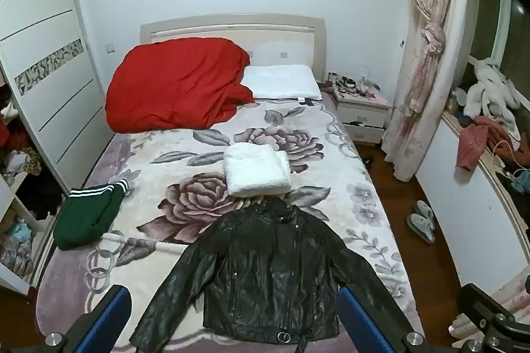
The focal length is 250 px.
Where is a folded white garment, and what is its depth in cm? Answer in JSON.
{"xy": [256, 175], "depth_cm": 93.1}
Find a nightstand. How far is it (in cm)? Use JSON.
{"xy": [362, 111], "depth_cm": 159.8}
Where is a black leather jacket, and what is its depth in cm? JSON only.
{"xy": [264, 270], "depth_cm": 74.6}
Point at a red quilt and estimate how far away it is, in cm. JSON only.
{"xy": [179, 85], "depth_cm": 128.1}
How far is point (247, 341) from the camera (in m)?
0.626
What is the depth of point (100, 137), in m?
1.914
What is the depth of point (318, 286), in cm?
69.8
